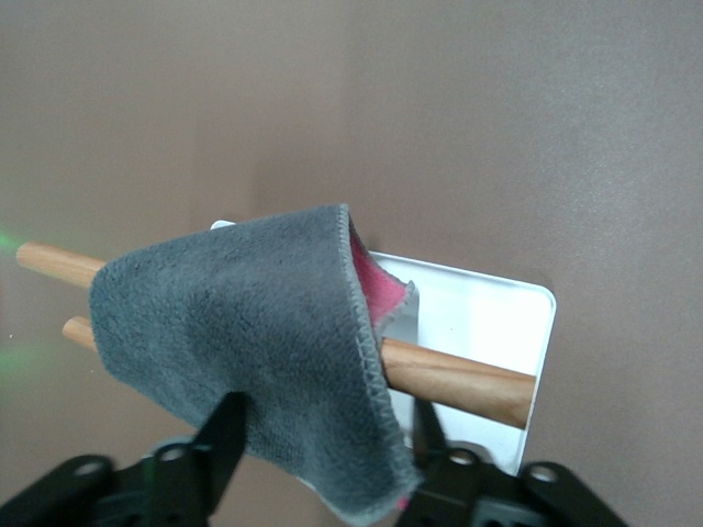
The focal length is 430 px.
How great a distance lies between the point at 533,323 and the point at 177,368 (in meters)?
0.174

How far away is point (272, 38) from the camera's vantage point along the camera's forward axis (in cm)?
31.7

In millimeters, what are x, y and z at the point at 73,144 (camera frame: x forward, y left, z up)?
(417, 279, 123)

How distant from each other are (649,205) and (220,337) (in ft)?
0.687

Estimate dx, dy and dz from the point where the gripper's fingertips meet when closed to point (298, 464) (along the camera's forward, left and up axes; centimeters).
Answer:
(-2.0, 0.9, -0.5)

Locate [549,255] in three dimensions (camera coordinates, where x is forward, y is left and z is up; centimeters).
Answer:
(22.7, -10.4, 0.7)

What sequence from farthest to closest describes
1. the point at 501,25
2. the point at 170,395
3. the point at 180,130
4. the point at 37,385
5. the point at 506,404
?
the point at 37,385
the point at 180,130
the point at 501,25
the point at 170,395
the point at 506,404

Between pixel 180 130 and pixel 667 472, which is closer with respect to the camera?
pixel 667 472

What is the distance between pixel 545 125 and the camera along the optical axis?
9.12 inches

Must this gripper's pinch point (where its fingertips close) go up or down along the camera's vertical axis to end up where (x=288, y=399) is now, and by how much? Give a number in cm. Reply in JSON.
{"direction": "up", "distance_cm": 2.0}

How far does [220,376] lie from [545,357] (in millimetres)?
167

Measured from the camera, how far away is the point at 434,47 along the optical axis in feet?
0.859

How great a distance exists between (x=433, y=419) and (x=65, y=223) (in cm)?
42.7

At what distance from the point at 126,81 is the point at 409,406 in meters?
0.377

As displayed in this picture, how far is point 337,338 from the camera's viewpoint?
127 millimetres

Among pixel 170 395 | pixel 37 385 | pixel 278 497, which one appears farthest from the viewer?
pixel 37 385

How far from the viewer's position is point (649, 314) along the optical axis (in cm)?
20.6

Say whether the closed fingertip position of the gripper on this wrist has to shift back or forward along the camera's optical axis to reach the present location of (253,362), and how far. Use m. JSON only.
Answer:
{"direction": "back", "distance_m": 0.024}

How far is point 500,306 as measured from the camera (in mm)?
233

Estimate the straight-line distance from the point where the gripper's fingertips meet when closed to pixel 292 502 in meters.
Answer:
0.158

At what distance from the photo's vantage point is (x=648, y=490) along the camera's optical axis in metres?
0.202

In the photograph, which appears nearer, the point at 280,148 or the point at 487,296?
the point at 487,296

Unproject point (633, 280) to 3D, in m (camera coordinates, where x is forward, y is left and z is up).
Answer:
(0.210, -0.138, -0.006)

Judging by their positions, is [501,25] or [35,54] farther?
[35,54]

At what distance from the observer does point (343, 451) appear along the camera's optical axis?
0.129 metres

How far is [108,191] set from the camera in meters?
0.389

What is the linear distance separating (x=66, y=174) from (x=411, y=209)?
363mm
